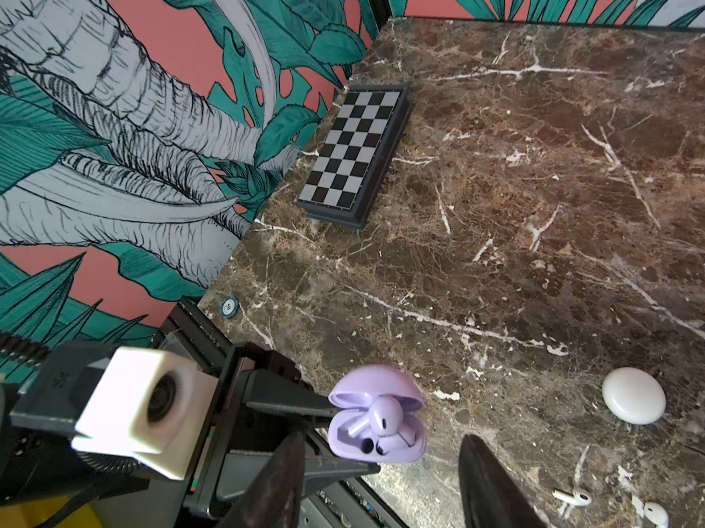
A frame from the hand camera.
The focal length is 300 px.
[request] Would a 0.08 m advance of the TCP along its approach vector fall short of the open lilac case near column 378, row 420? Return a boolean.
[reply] False
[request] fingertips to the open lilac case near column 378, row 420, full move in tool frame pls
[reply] 0.001 m left, 0.029 m down, 0.034 m forward
